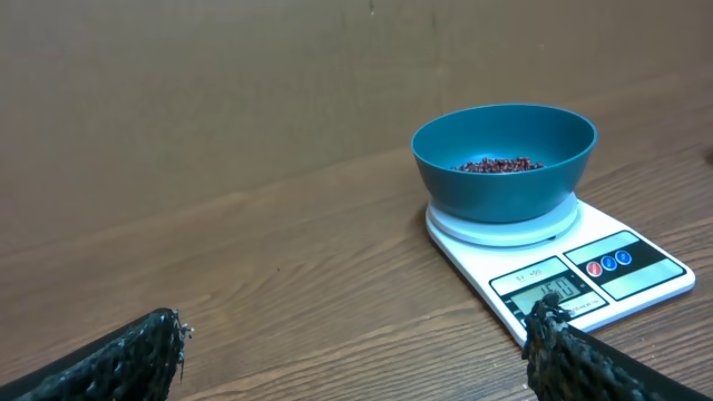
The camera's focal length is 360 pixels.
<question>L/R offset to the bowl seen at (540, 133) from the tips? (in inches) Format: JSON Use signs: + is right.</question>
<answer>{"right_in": 7.8}</answer>
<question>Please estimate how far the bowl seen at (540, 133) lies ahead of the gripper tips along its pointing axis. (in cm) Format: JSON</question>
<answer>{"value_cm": 31.3}</answer>
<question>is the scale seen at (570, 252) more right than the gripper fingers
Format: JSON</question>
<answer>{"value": true}</answer>
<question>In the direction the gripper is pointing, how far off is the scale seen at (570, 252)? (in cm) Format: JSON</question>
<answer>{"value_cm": 18.6}</answer>
